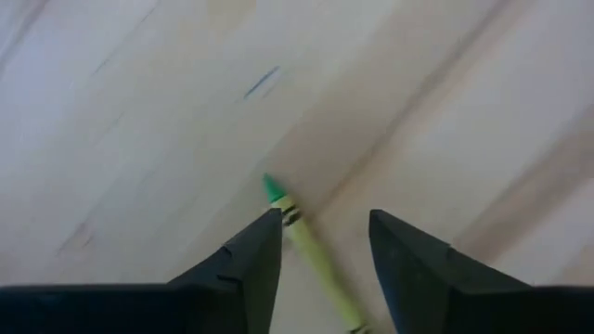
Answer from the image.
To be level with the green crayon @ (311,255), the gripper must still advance 1.9 centimeters.
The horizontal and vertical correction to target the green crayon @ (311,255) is 0.5 centimeters left and 2.8 centimeters down.
